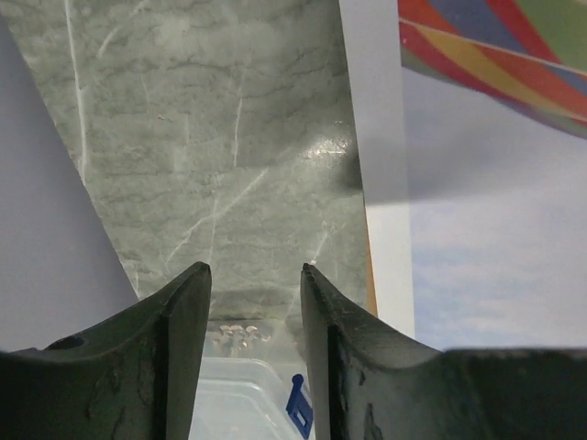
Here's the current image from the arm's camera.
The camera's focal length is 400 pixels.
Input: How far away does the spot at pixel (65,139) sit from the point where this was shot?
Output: 7.5in
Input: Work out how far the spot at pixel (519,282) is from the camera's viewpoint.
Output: 6.7in
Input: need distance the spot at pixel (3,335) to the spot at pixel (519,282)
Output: 9.7in
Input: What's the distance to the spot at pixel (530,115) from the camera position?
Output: 5.2in
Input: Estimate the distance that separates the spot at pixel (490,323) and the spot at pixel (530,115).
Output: 3.9in
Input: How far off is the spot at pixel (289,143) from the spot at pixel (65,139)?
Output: 4.6in
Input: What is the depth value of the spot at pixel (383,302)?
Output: 7.9in
